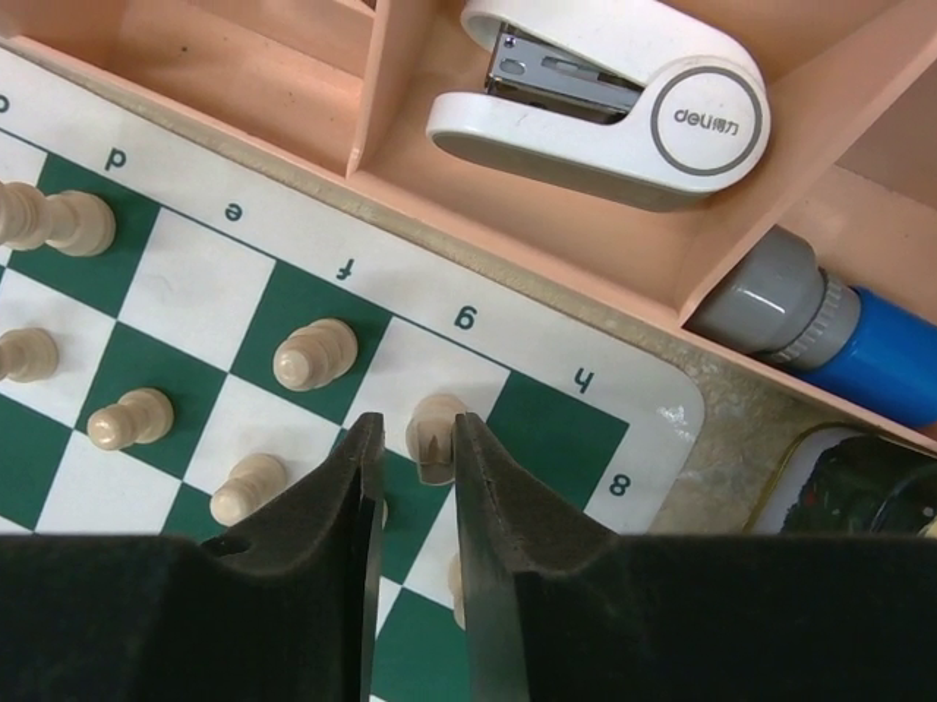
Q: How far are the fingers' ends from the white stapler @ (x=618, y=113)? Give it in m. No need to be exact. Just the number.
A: 0.08
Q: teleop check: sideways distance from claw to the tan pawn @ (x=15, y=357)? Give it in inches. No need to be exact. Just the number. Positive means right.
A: -4
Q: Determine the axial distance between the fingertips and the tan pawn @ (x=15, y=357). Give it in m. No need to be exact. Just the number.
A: 0.03
